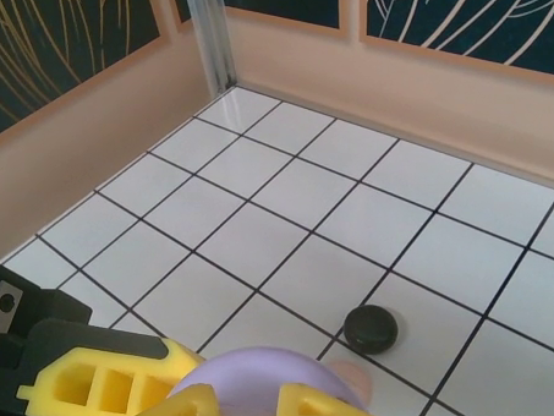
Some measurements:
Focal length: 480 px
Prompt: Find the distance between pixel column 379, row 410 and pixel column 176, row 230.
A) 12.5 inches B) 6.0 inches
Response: A)

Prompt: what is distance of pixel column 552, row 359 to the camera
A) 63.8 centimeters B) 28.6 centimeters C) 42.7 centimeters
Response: C)

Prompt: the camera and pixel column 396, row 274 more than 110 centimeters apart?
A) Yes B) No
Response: B)

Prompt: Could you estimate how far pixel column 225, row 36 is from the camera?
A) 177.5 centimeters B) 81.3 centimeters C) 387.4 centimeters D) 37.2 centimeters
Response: B)

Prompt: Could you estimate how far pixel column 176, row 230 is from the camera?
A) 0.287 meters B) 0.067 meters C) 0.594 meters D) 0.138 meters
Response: C)

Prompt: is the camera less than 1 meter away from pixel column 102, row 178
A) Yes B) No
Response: A)

